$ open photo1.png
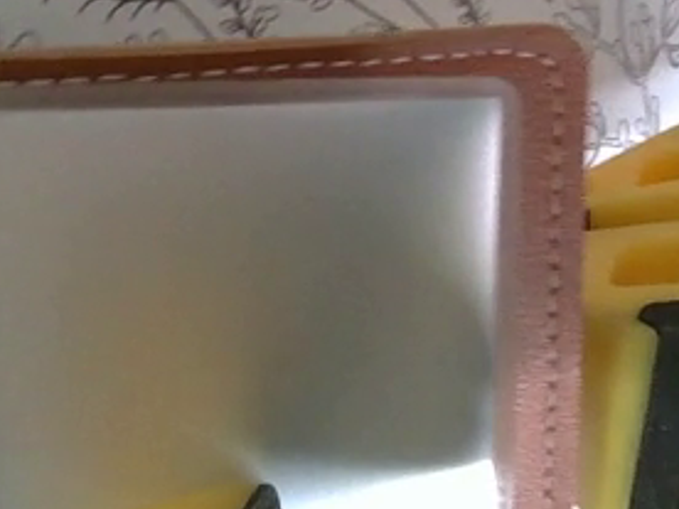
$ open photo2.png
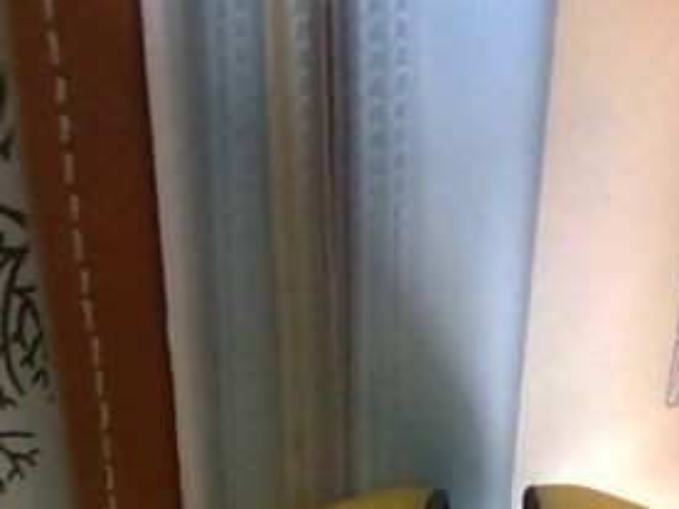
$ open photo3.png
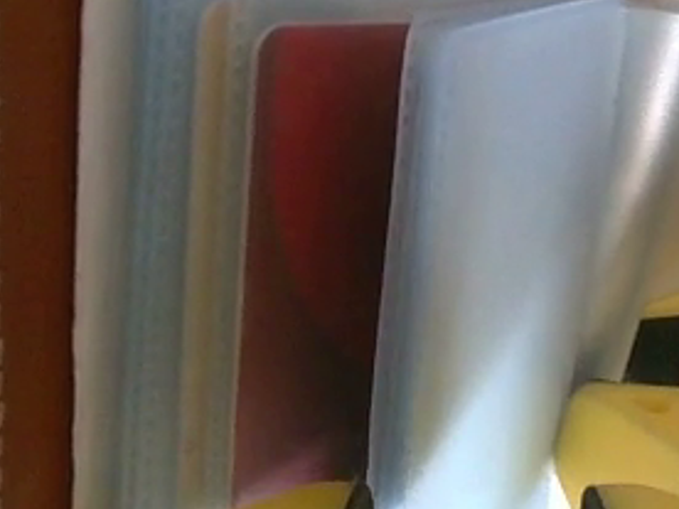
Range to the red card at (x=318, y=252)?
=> 10.1 centimetres.
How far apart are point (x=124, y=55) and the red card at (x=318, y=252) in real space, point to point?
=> 2.7 centimetres.
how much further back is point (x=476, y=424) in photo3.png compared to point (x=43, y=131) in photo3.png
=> 2.0 centimetres.
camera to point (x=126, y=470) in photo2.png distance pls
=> 8.6 centimetres.
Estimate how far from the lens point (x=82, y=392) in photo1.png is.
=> 10.2 centimetres.
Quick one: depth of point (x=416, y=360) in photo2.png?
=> 8.5 centimetres.
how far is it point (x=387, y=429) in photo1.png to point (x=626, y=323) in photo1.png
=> 2.9 centimetres.
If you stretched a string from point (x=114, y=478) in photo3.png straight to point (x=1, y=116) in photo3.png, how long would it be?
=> 4.0 centimetres.
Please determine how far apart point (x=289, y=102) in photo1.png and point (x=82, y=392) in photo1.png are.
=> 3.6 centimetres.
